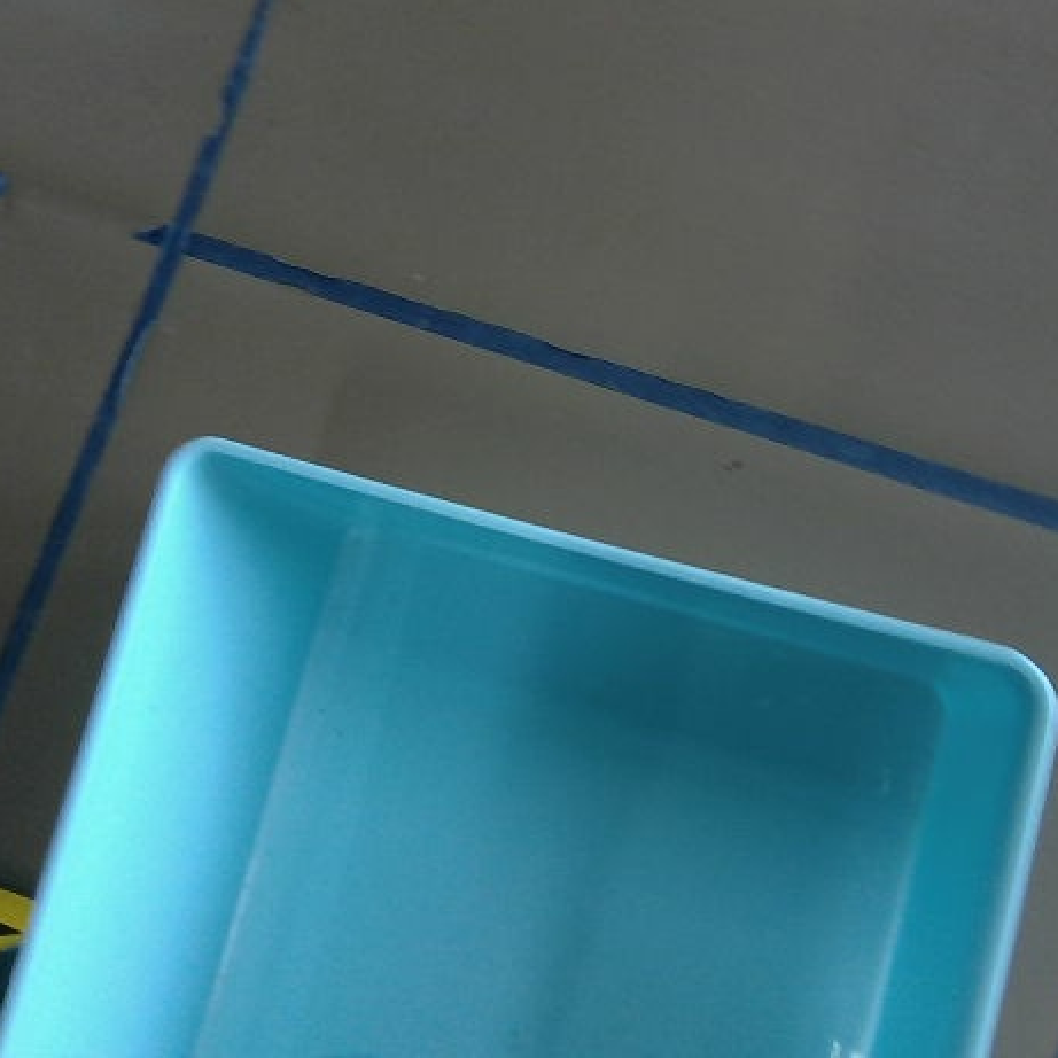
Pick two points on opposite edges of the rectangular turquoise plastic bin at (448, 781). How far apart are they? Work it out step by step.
Real span ≈ 25.8 cm
Edges: (85, 742), (1001, 985)
Apparent span = sqrt((1001 - 85)^2 + (985 - 742)^2) = 948 px
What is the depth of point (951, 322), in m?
0.362
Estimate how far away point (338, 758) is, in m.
0.380
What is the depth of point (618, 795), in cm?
36.5
